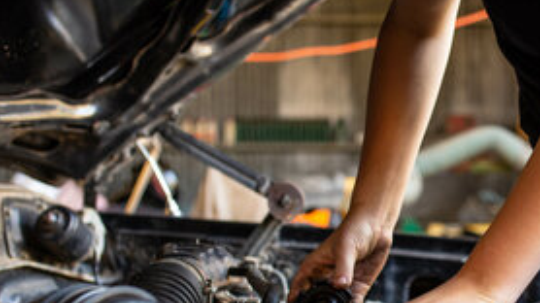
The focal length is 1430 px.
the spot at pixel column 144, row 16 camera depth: 1.47 meters
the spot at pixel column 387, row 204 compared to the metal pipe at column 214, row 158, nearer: the spot at pixel column 387, row 204
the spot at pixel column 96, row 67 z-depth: 1.50 meters
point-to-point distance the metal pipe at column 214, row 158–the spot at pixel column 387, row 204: 0.47 meters
